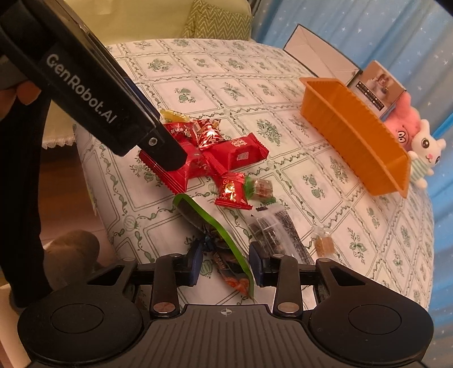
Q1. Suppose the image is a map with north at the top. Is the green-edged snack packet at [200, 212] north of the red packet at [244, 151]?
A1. no

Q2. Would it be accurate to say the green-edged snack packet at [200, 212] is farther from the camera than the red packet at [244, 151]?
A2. no

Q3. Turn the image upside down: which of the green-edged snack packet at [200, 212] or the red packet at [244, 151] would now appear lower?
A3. the red packet

